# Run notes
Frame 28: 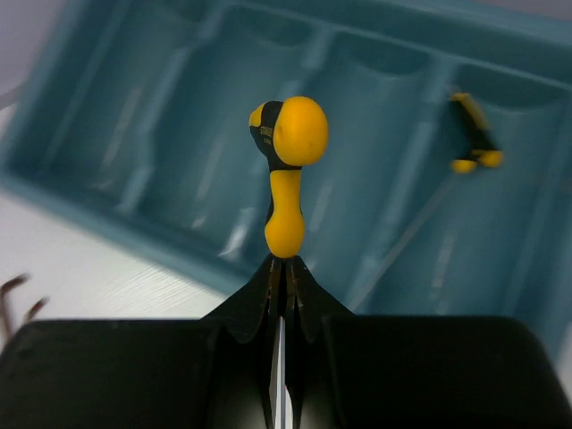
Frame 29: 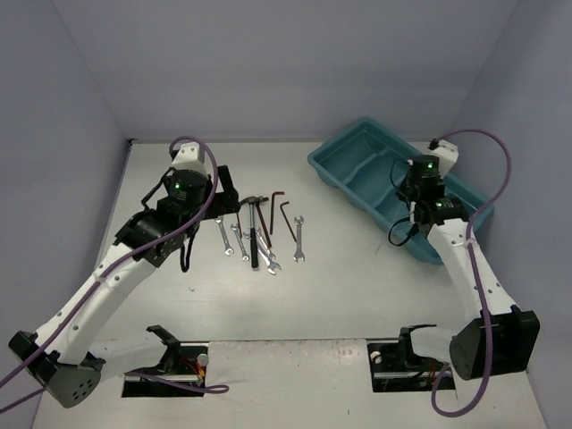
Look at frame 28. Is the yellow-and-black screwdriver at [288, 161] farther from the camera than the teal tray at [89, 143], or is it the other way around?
the teal tray
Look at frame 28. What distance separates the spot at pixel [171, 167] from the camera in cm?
about 36.9 cm
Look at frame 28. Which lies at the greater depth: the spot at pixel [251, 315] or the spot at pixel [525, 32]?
the spot at pixel [525, 32]
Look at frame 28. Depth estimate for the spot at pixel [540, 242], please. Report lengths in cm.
about 27.2 cm
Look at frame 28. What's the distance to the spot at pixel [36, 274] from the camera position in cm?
about 41.3 cm
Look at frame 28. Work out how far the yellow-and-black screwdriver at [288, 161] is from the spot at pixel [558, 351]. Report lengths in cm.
about 24.8 cm
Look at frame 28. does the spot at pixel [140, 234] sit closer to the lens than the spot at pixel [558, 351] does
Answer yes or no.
no
